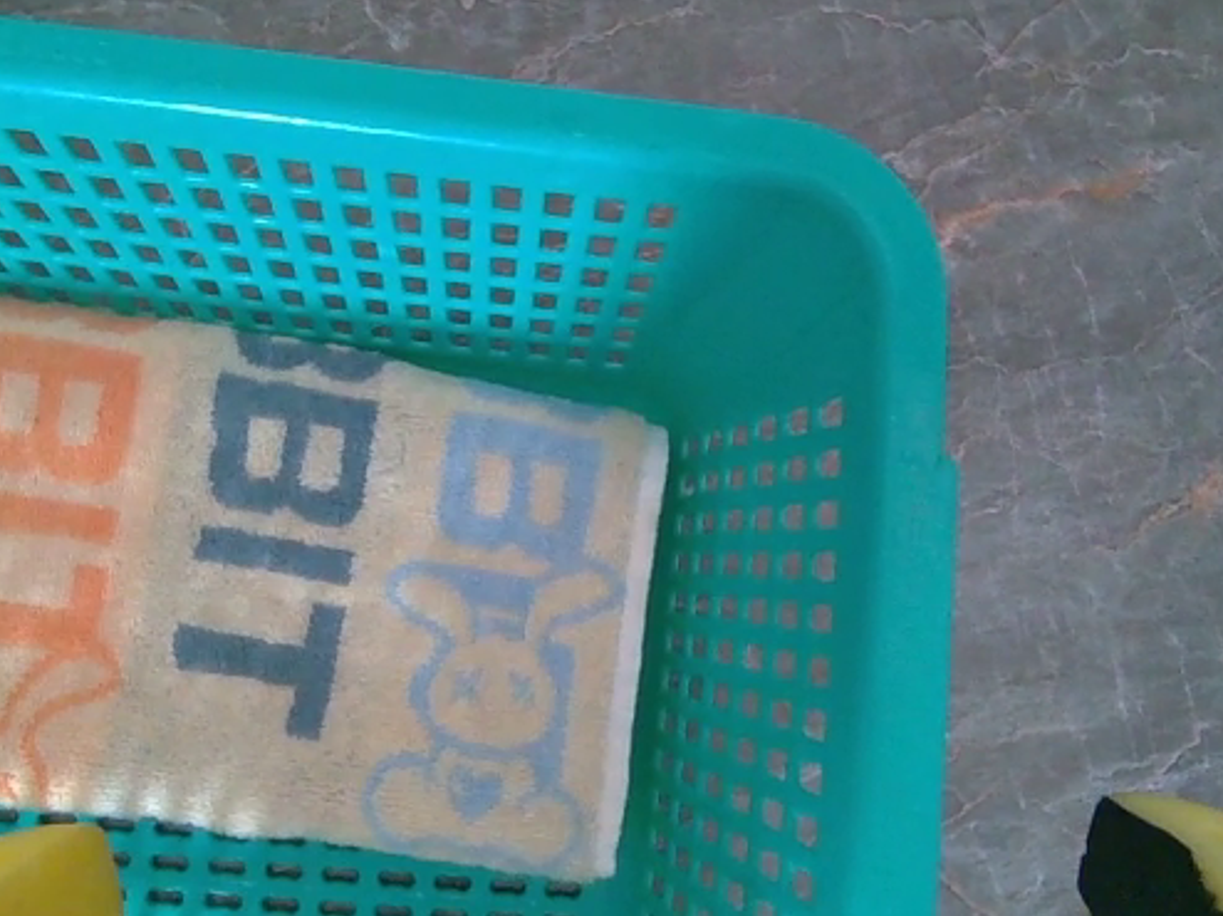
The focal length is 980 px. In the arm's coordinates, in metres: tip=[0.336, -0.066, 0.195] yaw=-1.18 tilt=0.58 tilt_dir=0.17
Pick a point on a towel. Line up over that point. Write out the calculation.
Towel: at (194, 573)
Spot straight below the gripper: (518, 693)
Error right in the picture ≈ -0.081 m
Error up in the picture ≈ 0.031 m
Picture right, in the arm's axes = (cos(yaw), sin(yaw)) = (cos(-1.18), sin(-1.18)) = (0.381, -0.925)
Picture up, in the arm's axes = (-sin(yaw), cos(yaw)) = (0.925, 0.381)
Move = error right × picture right + error up × picture up = -0.081 × (0.381, -0.925) + 0.031 × (0.925, 0.381) = (-0.002, 0.087) m
Target = tip + move = (0.336, -0.066) + (-0.002, 0.087) = (0.334, 0.021) m
Distance to move = √((-0.002)² + 0.087²) = 0.087 m
Lined up before moving (within 0.02 m)? 0.087 ≥ 0.02, so no
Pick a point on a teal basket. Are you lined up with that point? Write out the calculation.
Teal basket: at (719, 273)
Spot straight below the gripper: (518, 693)
Error right in the picture ≈ 0.043 m
Error up in the picture ≈ 0.094 m
Picture right, in the arm's axes = (cos(yaw), sin(yaw)) = (cos(-1.18), sin(-1.18)) = (0.381, -0.925)
Picture up, in the arm's axes = (-sin(yaw), cos(yaw)) = (0.925, 0.381)
Move = error right × picture right + error up × picture up = 0.043 × (0.381, -0.925) + 0.094 × (0.925, 0.381) = (0.103, -0.004) m
Target = tip + move = (0.336, -0.066) + (0.103, -0.004) = (0.439, -0.070) m
Distance to move = √(0.103² + (-0.004)²) = 0.103 m
Lined up (within 0.02 m)? 0.103 ≥ 0.02, so no
